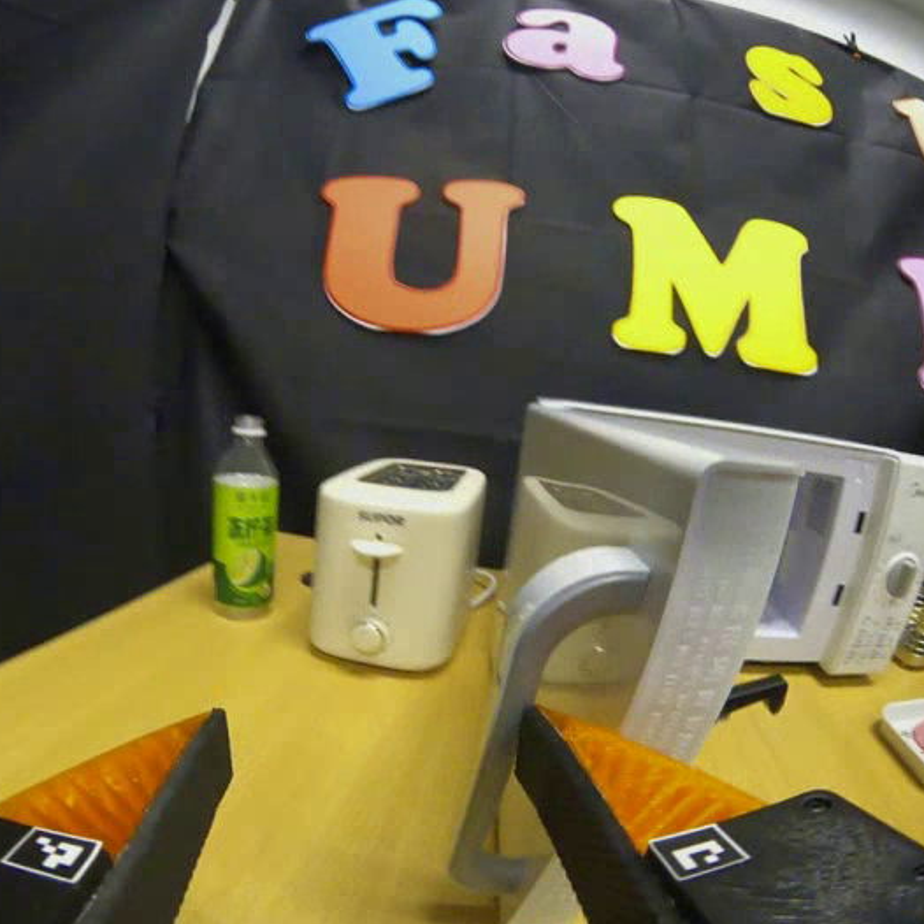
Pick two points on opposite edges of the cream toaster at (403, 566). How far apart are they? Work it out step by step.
Actual size ≈ 12.3 cm
Endpoints: (316, 557), (475, 574)
Size in the image = √((475 - 316)² + (574 - 557)²) = 160 px
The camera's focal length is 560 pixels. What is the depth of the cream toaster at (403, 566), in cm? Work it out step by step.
Distance = focal length · actual size / size in the image = 560 · 12.3 / 160 = 43.0 cm
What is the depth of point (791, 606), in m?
0.451
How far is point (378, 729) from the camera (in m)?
0.356
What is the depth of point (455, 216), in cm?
81.4
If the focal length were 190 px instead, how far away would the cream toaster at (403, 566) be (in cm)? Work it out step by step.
Distance = focal length · actual size / size in the image = 190 · 12.3 / 160 = 14.6 cm
